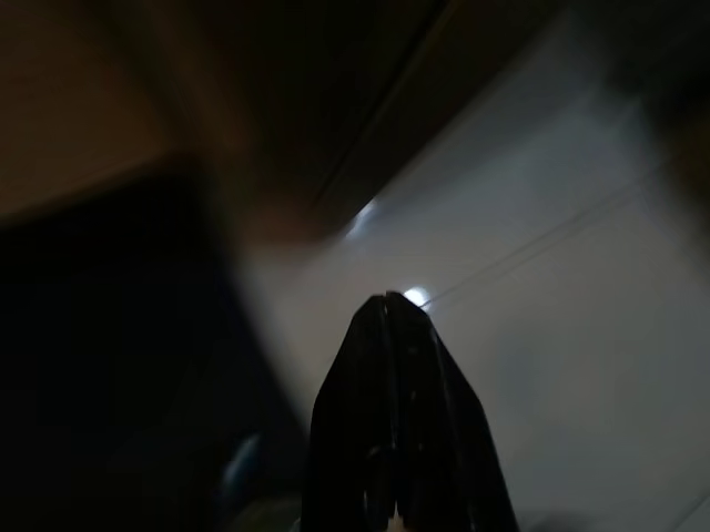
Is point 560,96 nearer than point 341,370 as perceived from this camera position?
No

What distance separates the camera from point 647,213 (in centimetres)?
94.9

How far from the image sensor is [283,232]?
83.8 centimetres

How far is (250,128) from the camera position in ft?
2.653

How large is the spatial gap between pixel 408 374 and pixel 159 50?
940 mm

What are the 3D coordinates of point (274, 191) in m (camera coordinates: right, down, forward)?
(-0.164, -0.135, 0.844)

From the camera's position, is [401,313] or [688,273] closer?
[401,313]

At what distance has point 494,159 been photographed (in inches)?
34.04

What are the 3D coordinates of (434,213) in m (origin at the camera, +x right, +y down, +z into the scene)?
(0.131, -0.092, 0.832)

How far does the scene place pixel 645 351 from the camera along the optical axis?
2.844 ft

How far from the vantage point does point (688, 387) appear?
0.874 m

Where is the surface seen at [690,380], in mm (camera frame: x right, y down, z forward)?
(634, 227, 879)

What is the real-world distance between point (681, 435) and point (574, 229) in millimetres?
434

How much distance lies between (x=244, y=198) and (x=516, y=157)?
0.527 m

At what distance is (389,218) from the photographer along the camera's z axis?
2.704 ft

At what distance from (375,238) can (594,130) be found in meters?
0.545

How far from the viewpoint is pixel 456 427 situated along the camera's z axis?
0.071 meters

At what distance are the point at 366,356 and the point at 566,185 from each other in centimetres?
92.5

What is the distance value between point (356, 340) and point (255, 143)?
2.592 ft

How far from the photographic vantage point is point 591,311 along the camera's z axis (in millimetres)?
854

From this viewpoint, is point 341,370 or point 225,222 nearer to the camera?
point 341,370
